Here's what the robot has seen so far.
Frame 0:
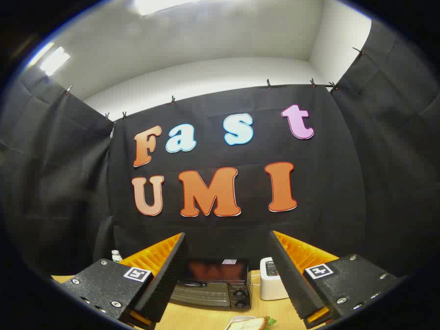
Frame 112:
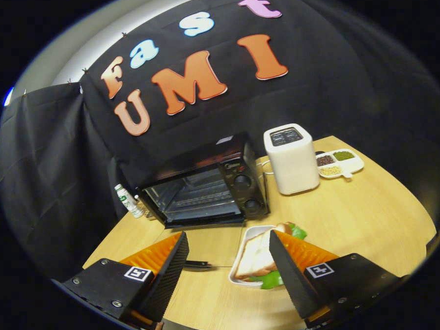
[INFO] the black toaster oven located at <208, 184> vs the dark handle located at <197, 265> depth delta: 26 cm.
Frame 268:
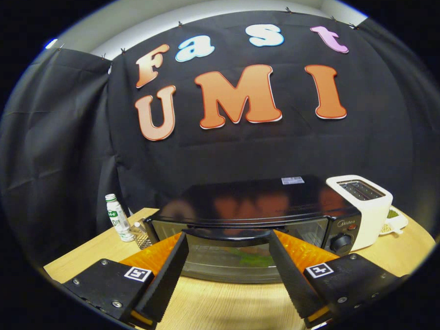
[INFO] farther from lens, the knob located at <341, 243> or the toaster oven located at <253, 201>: The toaster oven.
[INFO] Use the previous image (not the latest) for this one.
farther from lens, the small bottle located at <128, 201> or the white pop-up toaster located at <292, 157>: The small bottle.
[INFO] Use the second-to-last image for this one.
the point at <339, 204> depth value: 28 cm.
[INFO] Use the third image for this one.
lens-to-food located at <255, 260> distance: 18 cm.
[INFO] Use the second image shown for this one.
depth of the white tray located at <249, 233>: 28 cm.
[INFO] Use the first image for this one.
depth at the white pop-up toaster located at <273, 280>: 33 cm.
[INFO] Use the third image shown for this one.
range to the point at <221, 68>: 59 cm.
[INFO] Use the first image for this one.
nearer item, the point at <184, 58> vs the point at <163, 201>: The point at <163, 201>.
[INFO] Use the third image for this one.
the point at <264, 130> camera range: 59 cm.
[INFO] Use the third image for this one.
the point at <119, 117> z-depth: 78 cm.
